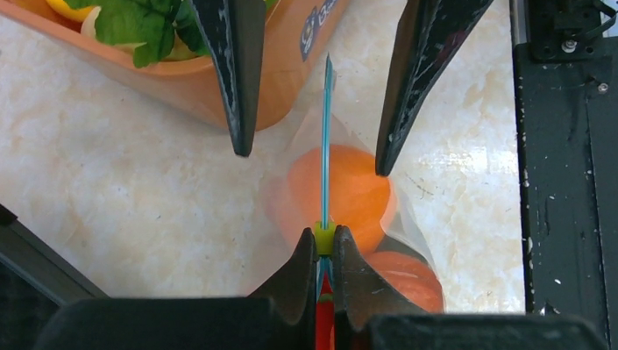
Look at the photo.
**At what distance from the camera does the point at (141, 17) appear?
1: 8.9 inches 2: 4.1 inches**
1

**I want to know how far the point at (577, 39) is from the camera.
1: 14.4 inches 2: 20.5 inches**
1

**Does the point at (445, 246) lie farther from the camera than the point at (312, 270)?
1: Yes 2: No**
1

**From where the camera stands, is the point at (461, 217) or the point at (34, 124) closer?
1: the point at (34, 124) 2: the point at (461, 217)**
2

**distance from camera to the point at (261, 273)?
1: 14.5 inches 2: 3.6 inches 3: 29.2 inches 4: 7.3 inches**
1

